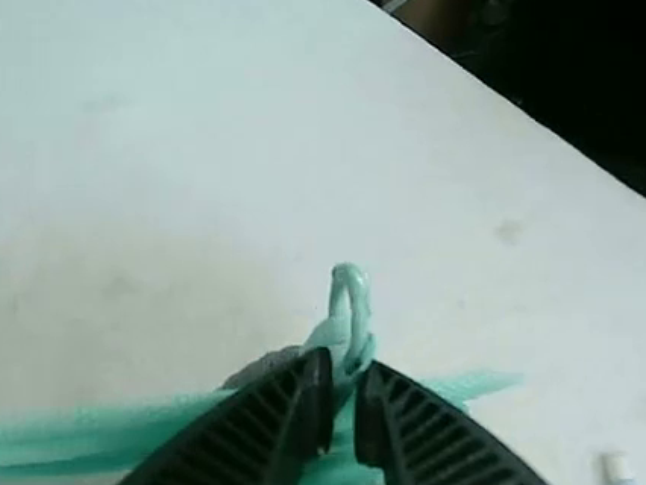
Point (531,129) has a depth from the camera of 0.425 metres.
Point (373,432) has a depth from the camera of 0.123 metres.
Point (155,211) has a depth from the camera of 0.360 metres.
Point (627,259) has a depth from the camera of 0.394 metres.
